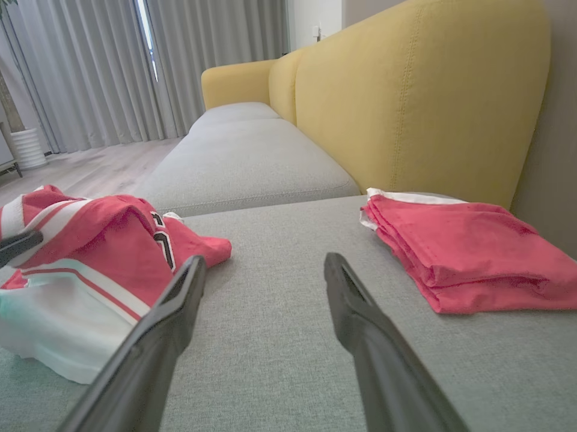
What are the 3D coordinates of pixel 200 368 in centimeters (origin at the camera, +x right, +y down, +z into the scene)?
(-6.4, 11.1, 20.1)

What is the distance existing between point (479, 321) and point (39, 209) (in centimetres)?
37.2

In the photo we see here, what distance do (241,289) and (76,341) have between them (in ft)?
0.45

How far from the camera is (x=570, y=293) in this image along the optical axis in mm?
246

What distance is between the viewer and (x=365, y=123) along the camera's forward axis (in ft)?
2.28

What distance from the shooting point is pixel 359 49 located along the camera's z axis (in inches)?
28.40

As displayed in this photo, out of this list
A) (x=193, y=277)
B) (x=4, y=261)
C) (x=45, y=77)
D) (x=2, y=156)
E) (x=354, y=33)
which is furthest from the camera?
(x=45, y=77)

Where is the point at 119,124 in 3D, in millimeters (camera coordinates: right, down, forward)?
(-1977, -1080, 3376)

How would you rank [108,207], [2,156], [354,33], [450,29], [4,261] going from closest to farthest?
[4,261]
[108,207]
[450,29]
[354,33]
[2,156]

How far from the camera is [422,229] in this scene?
11.69 inches

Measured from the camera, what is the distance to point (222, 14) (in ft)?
10.39

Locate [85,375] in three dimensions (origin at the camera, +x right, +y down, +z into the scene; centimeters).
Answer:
(-14.5, 11.4, 18.7)

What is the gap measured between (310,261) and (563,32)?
65.9 centimetres

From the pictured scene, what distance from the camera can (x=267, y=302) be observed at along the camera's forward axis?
25.9 cm

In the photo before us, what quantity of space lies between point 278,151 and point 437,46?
43.5 cm

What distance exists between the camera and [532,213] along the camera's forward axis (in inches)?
25.88

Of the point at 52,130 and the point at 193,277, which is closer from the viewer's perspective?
the point at 193,277

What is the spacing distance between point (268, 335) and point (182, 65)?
12.144 feet

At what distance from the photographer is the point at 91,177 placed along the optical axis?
2.17 meters

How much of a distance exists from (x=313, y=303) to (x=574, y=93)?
25.43 inches

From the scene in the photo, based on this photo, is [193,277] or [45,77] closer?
[193,277]

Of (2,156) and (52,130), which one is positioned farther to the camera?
(52,130)

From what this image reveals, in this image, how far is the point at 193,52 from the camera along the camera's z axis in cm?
324.9
